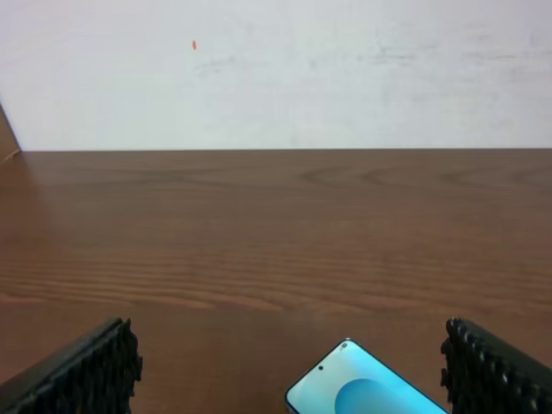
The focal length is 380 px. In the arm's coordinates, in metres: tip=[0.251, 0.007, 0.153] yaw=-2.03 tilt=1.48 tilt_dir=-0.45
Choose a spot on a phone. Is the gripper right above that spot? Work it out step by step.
Phone: at (368, 389)
Going straight down, the gripper lands: below the picture
Gap right in the picture ≈ 0.043 m
Gap up in the picture ≈ 0.086 m
Picture right, in the arm's axes = (cos(yaw), sin(yaw)) = (cos(-2.03), sin(-2.03)) = (-0.443, -0.896)
Picture up, in the arm's axes = (-sin(yaw), cos(yaw)) = (0.896, -0.443)
Move = gap right × picture right + gap up × picture up = 0.043 × (-0.443, -0.896) + 0.086 × (0.896, -0.443) = (0.058, -0.077) m
Goal = tip + move = (0.251, 0.007) + (0.058, -0.077) = (0.309, -0.070) m
Length of the move = √(0.058² + (-0.077)²) = 0.096 m
Lined up (within 0.02 m)? 0.096 ≥ 0.02, so no
